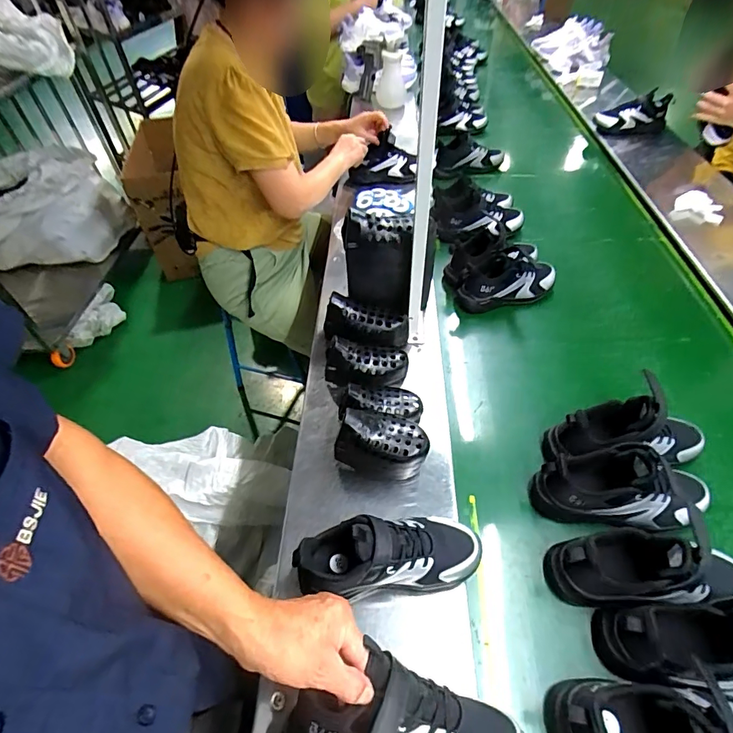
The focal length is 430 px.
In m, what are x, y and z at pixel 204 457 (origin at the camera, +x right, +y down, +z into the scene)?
(-0.444, 0.250, 1.179)

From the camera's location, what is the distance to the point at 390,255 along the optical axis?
2.331 feet

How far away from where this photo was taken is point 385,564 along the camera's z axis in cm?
47.1

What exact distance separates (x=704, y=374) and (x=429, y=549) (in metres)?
0.61

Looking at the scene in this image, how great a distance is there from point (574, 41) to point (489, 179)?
92.0 cm

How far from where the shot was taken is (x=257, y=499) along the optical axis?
117.9cm

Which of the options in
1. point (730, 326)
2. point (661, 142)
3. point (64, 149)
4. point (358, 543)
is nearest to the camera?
point (358, 543)

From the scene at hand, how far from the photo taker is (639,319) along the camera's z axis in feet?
2.85

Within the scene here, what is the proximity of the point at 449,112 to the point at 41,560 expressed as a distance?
1.64m

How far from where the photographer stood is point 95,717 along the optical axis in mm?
243

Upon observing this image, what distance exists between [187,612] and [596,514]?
0.51 meters

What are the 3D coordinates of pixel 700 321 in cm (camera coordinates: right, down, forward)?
(64.6, -8.7, 83.3)

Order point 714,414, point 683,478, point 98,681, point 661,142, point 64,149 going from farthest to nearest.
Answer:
point 64,149 > point 661,142 > point 714,414 > point 683,478 > point 98,681

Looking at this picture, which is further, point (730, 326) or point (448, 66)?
point (448, 66)

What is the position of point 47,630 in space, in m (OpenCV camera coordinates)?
(-0.163, 0.135, 0.219)

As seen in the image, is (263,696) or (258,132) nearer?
(263,696)

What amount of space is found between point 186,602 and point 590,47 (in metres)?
2.11

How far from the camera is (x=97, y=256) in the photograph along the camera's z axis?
6.667ft

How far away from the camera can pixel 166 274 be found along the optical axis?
2.19 meters

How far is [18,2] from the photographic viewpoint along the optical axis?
179.6 cm

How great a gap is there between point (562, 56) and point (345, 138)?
1210 mm

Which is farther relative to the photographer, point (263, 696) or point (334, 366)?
point (334, 366)

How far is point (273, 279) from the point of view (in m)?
1.15
